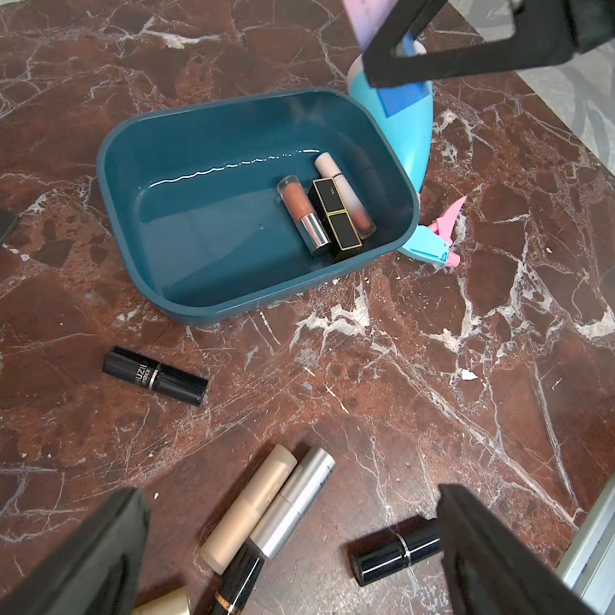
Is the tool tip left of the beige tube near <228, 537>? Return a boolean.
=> false
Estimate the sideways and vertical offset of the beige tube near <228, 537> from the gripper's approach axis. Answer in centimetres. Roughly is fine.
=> The gripper should go 4 cm to the left and 16 cm down.
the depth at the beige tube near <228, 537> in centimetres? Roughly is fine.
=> That's 24 cm.
